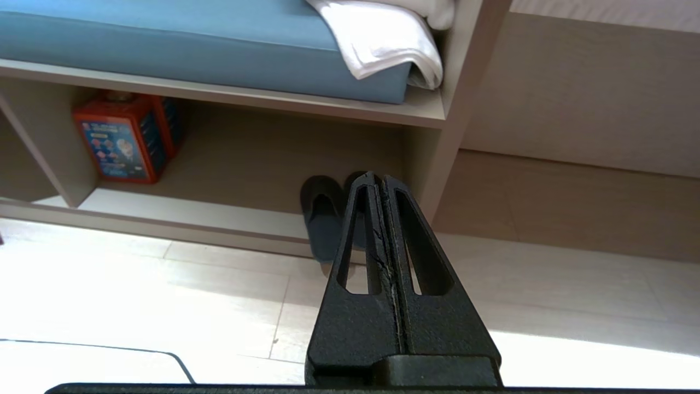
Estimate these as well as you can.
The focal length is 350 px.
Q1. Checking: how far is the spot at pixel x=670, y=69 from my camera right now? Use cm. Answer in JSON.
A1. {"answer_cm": 96.4}

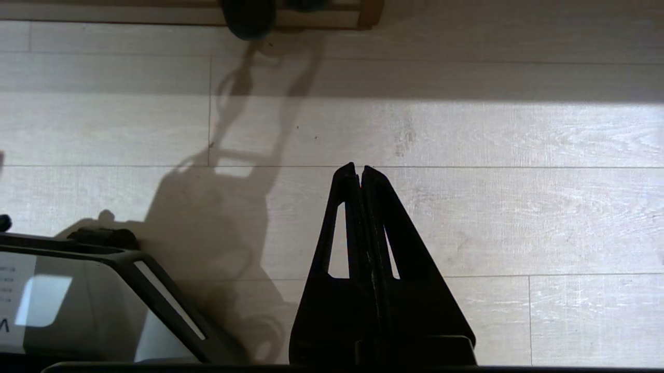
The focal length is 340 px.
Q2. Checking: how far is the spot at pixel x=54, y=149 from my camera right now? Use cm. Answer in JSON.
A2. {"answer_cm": 56.9}

